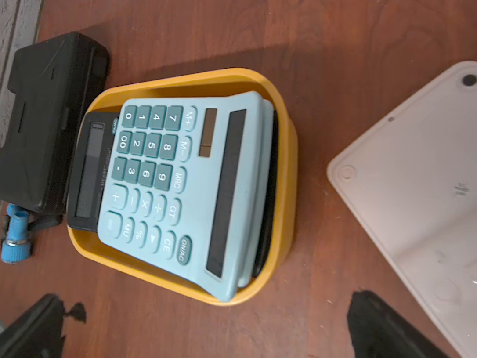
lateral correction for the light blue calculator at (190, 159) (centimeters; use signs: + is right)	-1.6
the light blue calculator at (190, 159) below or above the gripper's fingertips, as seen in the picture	above
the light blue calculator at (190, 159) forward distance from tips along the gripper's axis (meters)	0.125
